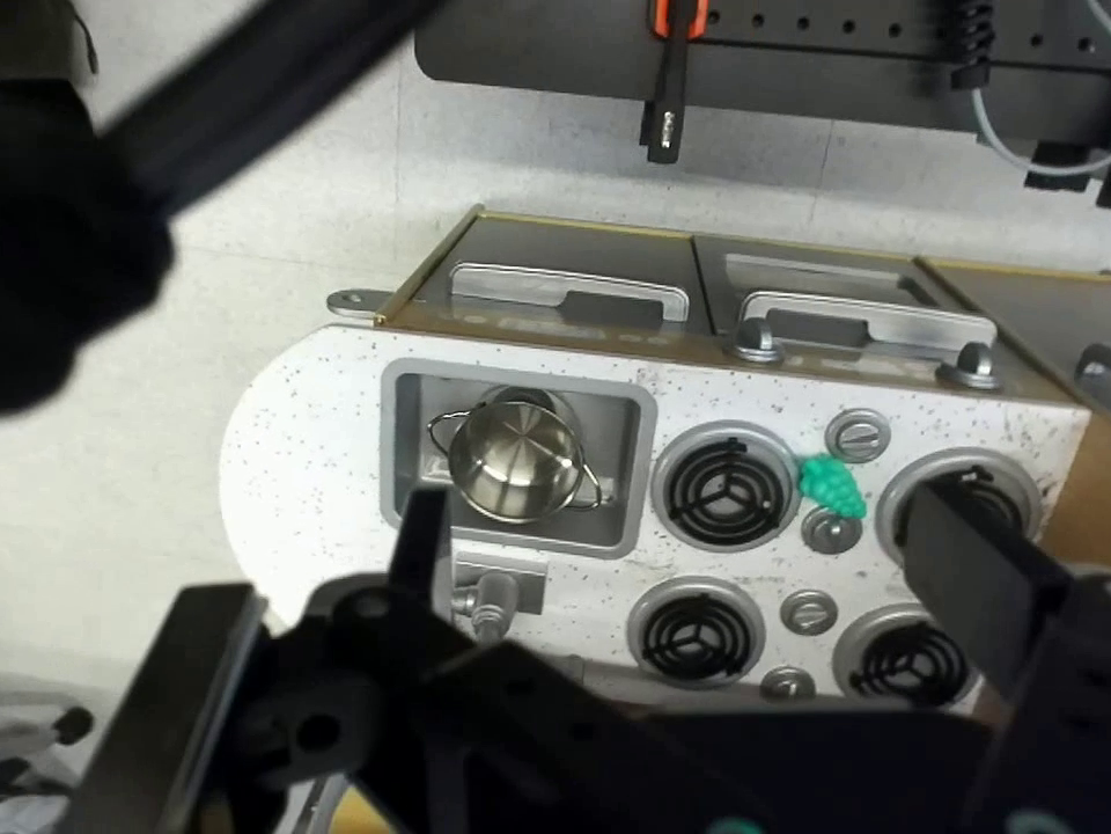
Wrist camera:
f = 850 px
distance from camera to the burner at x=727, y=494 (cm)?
Roughly 78.1 cm from the viewpoint.

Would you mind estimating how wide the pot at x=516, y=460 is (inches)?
I'd put it at 5.3 in.

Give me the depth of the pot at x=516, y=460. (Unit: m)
That's 0.837 m.

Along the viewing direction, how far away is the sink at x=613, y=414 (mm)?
Depth: 803 mm.

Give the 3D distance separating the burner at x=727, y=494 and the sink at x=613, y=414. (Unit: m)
About 0.128 m.

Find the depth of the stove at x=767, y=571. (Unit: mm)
The camera is 817 mm from the stove at x=767, y=571.

